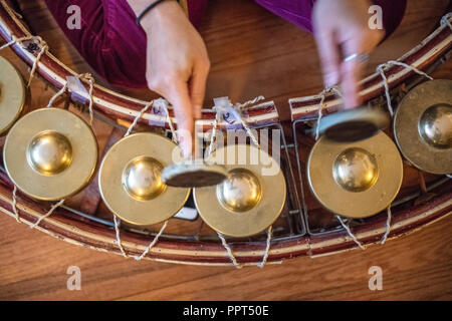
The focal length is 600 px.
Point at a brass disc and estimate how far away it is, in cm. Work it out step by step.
Location: (356, 175)
Opposite edges: (307, 178), (402, 173)
Apparent size = √((402 − 307)² + (178 − 173)²) = 95 px
Physical size ≈ 13.0 cm
Depth = focal length × physical size ÷ apparent size = 600 × 13.0 ÷ 95 = 82.1 cm
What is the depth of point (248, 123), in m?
0.834
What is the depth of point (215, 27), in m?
1.064
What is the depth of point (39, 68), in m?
0.848
